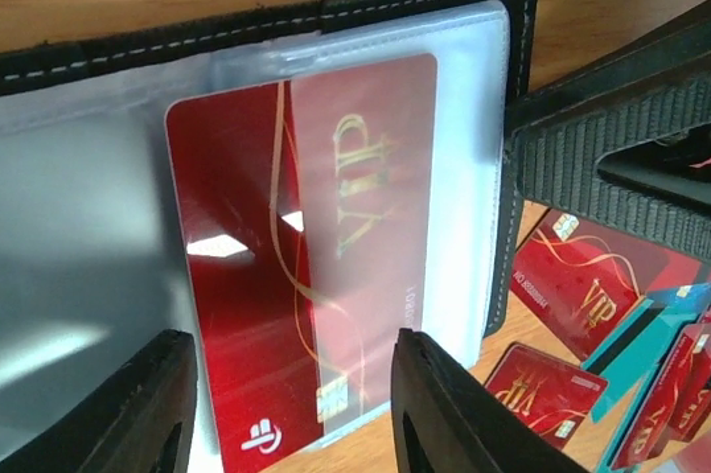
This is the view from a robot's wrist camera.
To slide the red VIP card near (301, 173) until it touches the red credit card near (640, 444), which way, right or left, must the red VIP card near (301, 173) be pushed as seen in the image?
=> Right.
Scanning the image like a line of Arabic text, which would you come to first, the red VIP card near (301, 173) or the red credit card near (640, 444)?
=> The red credit card.
